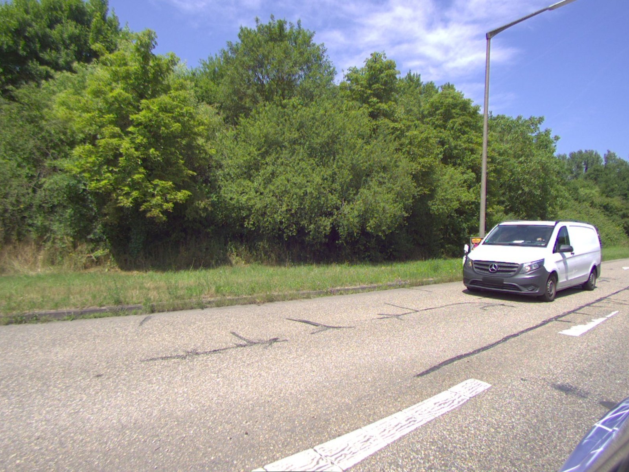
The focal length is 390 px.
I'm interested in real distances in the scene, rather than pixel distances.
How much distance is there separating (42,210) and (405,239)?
15365 mm

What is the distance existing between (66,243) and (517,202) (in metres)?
29.7

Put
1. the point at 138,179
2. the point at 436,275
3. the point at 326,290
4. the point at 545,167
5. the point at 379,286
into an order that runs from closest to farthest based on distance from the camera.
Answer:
the point at 326,290, the point at 379,286, the point at 138,179, the point at 436,275, the point at 545,167

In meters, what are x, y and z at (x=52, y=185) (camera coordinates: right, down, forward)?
(-8.41, -1.55, 12.10)

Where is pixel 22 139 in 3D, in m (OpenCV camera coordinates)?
(-10.12, -3.23, 12.95)

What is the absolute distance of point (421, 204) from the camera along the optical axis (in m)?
18.4

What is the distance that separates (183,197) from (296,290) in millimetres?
7126

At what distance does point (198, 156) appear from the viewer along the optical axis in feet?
51.7

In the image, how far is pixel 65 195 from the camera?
12.7 metres

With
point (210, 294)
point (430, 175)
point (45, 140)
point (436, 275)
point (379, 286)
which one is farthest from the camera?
point (430, 175)

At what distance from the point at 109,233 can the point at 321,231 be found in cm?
735

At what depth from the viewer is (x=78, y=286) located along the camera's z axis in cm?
804

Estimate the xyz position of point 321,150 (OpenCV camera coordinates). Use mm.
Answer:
(276, -3166, 15108)

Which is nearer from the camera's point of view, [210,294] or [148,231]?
[210,294]

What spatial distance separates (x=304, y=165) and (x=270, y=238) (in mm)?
3478

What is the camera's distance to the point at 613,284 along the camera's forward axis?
12.3 m

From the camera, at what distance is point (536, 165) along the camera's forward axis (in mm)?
28974

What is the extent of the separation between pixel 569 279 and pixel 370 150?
26.5 feet

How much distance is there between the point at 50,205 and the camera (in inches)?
569

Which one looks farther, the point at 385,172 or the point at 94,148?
the point at 385,172

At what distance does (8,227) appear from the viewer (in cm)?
1183

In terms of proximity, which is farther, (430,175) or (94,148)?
(430,175)

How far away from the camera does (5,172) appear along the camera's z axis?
11.9 meters
